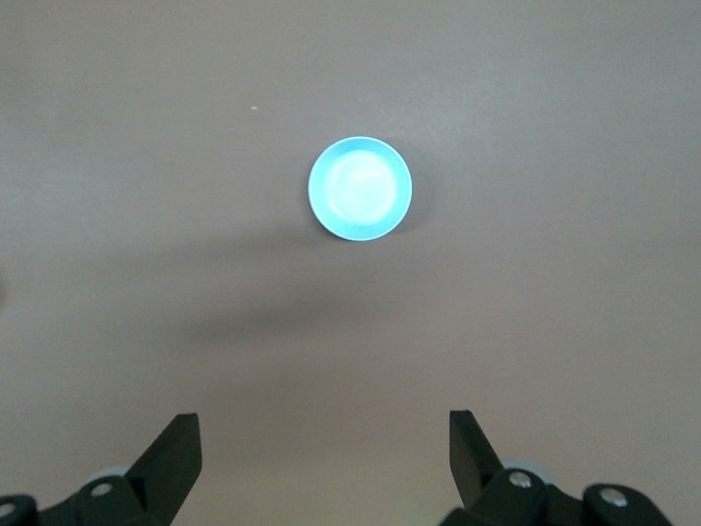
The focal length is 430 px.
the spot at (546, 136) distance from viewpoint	51.0 centimetres
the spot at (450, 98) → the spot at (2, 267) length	62.0 centimetres
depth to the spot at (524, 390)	58.4 centimetres
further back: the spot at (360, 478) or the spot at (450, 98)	the spot at (360, 478)
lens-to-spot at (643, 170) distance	51.5 centimetres
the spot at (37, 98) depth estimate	51.3 centimetres
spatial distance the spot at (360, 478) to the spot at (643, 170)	56.1 centimetres
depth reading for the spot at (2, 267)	55.9 centimetres
